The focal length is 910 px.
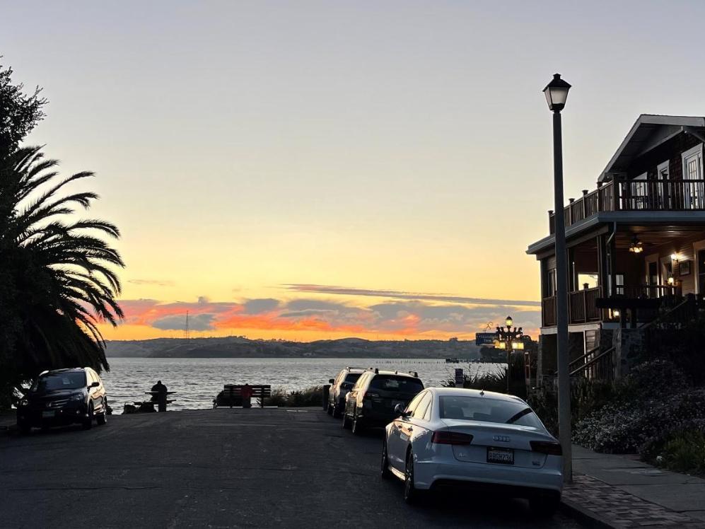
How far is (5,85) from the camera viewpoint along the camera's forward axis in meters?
19.5

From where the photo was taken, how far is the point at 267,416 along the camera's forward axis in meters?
29.9

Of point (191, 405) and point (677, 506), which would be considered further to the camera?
point (191, 405)

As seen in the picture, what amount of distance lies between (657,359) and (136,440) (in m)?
11.9

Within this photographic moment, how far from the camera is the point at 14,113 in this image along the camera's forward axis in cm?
1956

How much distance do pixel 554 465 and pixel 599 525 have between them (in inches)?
38.4

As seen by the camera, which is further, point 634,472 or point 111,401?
point 111,401

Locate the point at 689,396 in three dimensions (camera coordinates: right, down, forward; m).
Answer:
(6.45, 2.52, 17.26)

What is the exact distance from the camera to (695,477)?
44.3ft

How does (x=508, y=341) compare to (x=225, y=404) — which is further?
(x=225, y=404)

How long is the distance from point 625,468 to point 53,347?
2093cm

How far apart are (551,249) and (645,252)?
3438 mm

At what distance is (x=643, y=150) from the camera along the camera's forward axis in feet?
109

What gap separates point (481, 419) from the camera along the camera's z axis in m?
11.7

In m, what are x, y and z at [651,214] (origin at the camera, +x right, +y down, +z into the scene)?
(8.71, -1.45, 26.29)

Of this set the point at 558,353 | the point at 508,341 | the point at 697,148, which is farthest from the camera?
the point at 508,341

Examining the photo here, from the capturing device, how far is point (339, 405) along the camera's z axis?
2981cm

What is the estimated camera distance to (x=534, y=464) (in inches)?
420

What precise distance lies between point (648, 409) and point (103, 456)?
1052cm

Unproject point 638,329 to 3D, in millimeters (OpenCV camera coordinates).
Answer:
(7025, 1592, 22211)

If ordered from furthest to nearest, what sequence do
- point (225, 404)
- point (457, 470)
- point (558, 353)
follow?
point (225, 404), point (558, 353), point (457, 470)

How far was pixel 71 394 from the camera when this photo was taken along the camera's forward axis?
23.6 m

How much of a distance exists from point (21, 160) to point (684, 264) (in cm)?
2201
